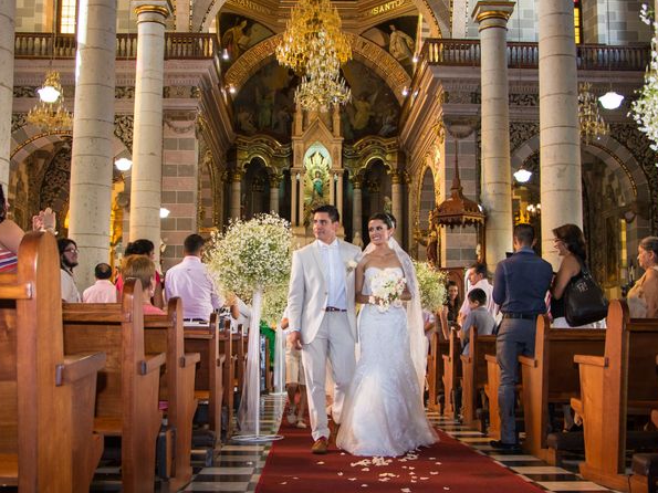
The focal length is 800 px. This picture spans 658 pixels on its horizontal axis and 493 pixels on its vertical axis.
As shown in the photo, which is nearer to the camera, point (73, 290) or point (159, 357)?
point (159, 357)

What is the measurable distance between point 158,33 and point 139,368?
40.8ft

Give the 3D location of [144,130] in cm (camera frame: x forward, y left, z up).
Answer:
(1511, 349, 218)

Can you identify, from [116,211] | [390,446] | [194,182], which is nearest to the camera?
[390,446]

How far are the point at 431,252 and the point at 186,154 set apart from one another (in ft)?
22.1

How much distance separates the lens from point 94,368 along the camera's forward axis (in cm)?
323

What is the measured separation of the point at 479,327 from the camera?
31.9 ft

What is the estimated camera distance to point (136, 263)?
6374 millimetres

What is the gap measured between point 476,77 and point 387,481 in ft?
53.3

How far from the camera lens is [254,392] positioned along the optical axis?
7.93m

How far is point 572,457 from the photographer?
21.5ft

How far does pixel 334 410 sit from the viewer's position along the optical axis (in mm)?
7033

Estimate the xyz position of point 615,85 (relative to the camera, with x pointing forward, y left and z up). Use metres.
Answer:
(20.74, -7.47, 4.20)

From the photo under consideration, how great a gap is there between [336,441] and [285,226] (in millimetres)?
2725

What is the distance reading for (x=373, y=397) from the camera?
6507 millimetres

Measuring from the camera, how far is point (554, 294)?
6.86 metres

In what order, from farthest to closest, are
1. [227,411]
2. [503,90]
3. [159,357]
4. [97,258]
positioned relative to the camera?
[503,90] > [97,258] > [227,411] > [159,357]

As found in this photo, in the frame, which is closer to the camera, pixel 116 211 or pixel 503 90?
pixel 503 90

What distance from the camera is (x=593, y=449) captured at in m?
5.46

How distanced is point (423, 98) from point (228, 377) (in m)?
15.9

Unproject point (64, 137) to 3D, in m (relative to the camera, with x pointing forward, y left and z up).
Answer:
(20.79, 6.87, 2.83)

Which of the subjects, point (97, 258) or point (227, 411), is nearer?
point (227, 411)

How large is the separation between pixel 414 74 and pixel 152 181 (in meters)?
12.7
